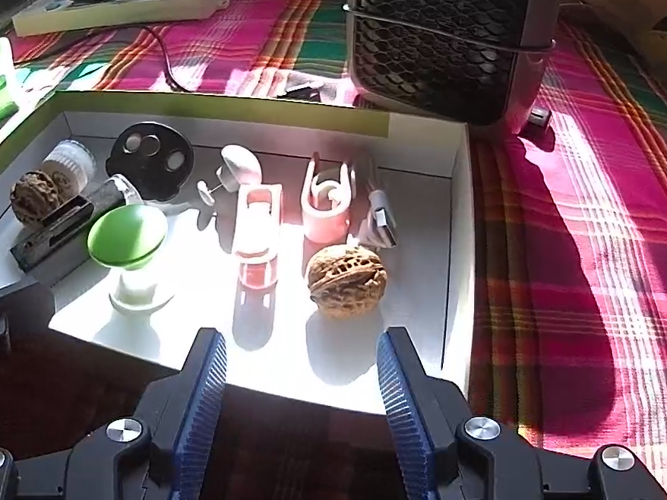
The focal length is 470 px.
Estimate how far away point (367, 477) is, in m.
0.137
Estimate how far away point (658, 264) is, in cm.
18.9
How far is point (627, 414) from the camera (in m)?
0.139
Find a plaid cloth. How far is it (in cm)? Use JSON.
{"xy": [632, 314], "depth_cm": 17.0}
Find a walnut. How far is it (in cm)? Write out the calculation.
Location: (345, 276)
Endpoints: (309, 287), (386, 272)
Apparent size = sqrt((386 - 309)^2 + (287 - 272)^2) = 78 px
Physical size ≈ 3.0 cm
Depth = focal length * physical size / apparent size = 470 * 3.0 / 78 = 18.1 cm
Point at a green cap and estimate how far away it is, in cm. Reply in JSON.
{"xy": [125, 235], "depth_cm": 17.3}
